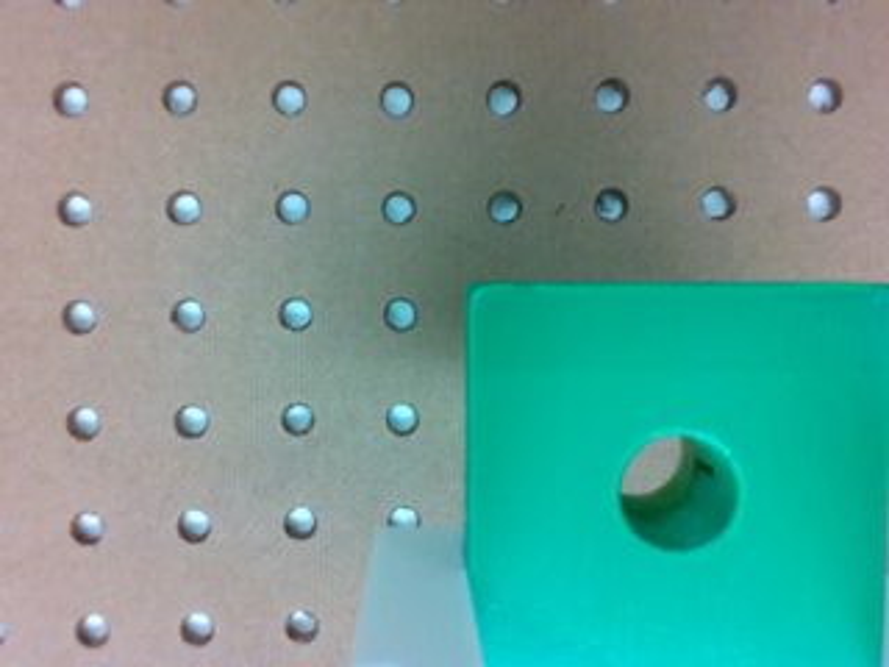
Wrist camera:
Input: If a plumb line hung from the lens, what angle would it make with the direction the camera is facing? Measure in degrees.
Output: approx. 4 deg
